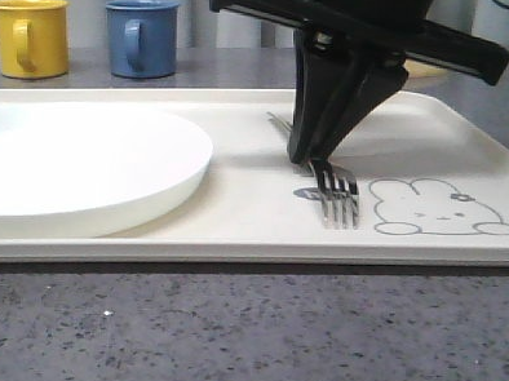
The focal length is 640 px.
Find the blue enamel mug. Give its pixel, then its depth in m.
(142, 32), 0.594 m
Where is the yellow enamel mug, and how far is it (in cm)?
(31, 34), 58.9 cm
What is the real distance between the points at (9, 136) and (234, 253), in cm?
22.0
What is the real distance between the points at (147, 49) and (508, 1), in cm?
45.7
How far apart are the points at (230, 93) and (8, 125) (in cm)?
17.8
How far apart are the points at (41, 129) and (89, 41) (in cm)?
37.7
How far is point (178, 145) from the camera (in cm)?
40.1
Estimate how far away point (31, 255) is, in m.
0.267
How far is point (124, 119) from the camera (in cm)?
43.0
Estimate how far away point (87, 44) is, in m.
0.775
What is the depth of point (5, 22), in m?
0.592
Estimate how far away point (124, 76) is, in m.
0.616
